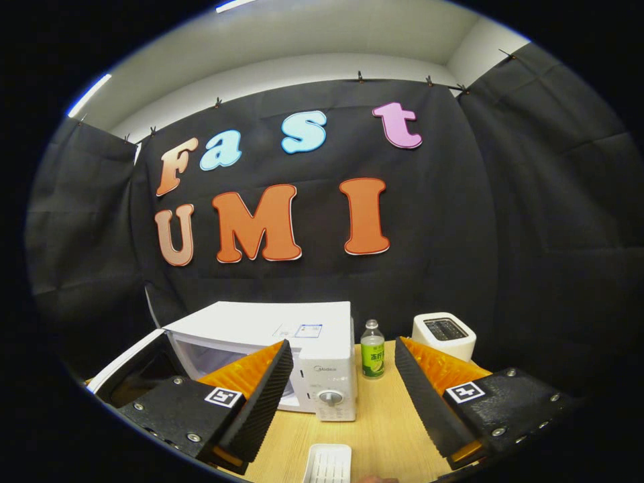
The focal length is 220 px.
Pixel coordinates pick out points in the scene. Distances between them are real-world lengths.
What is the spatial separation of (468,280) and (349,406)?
2.354ft

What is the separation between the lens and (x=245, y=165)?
81.5 cm

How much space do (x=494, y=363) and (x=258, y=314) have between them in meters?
1.036

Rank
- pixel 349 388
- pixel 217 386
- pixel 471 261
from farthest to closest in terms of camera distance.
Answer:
pixel 471 261 → pixel 349 388 → pixel 217 386

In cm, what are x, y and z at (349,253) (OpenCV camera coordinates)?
(9.8, 5.1, 76.8)

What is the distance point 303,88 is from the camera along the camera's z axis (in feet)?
2.617

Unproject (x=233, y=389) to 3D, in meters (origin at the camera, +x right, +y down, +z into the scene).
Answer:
(-0.046, 0.082, 0.076)

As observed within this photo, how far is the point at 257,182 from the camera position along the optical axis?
2.642ft

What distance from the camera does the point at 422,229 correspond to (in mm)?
738

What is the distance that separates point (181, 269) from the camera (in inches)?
33.83

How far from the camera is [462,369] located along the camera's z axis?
77 millimetres

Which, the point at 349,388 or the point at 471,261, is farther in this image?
the point at 471,261

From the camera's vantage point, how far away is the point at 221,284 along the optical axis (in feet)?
2.710

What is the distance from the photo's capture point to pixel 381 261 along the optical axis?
0.754m

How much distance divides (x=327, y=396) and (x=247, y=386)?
28.9cm

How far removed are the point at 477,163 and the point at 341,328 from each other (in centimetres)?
94.5

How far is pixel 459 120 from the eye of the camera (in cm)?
73.5

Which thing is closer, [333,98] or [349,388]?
[349,388]

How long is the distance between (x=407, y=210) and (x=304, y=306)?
530mm

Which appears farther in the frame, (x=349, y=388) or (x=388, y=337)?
(x=388, y=337)

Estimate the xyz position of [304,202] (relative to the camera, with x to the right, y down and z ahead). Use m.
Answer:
(-0.065, -0.165, 0.785)

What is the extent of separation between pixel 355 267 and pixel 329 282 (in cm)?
11.6

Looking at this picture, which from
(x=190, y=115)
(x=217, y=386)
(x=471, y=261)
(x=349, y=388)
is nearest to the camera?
(x=217, y=386)
